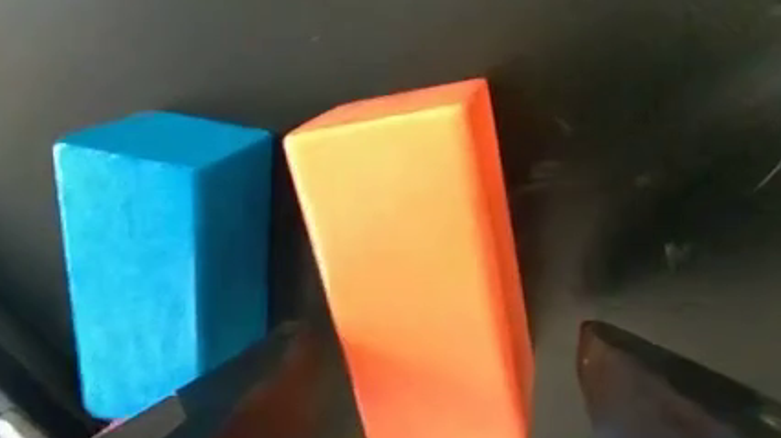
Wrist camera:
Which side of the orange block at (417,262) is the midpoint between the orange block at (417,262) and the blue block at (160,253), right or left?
left
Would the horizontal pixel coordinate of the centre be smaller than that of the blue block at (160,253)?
no
